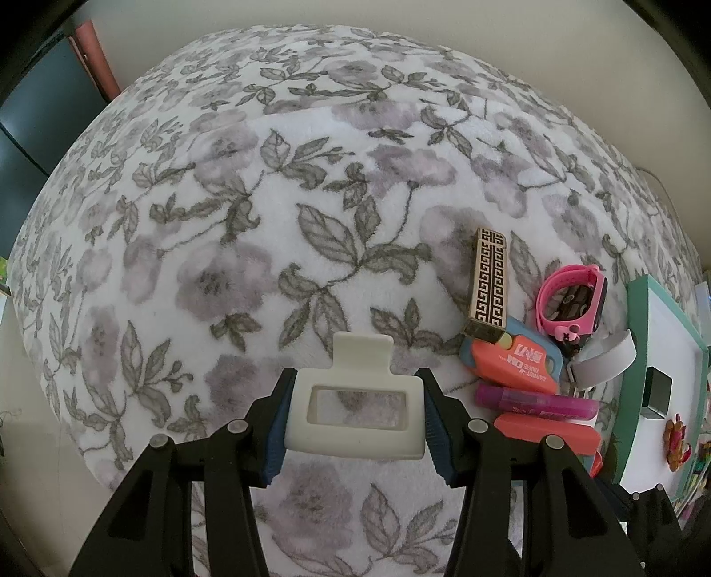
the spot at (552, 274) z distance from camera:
159 millimetres.
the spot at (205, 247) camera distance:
170 millimetres.
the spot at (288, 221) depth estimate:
175 millimetres.
